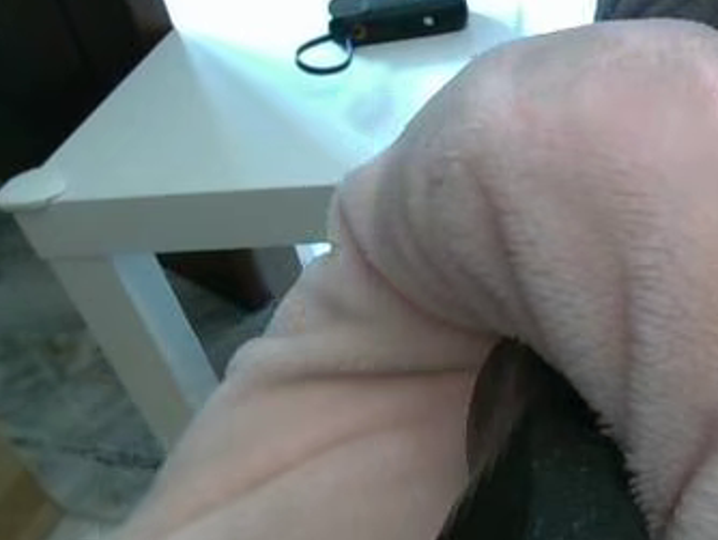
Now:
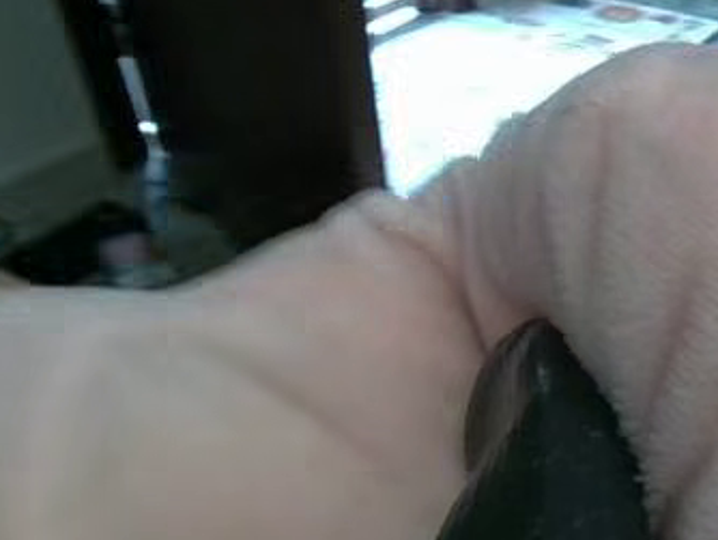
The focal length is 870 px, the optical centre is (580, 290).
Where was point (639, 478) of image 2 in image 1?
on the gripper
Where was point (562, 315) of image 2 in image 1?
moved
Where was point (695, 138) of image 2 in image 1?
moved
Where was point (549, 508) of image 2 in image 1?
on the gripper
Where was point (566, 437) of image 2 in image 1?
on the gripper
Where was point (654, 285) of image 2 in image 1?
moved
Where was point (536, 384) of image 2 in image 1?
on the gripper
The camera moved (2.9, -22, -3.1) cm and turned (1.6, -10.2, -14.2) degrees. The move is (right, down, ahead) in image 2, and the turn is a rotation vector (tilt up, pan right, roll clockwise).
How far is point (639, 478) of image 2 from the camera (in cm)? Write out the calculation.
Same point in image 1: it moves with the camera, so can't triangulate
Depth by eye ≈ 6.5 cm
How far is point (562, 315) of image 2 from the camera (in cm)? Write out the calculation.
Same point in image 1: it moved, so can't triangulate
Depth by eye ≈ 7.7 cm
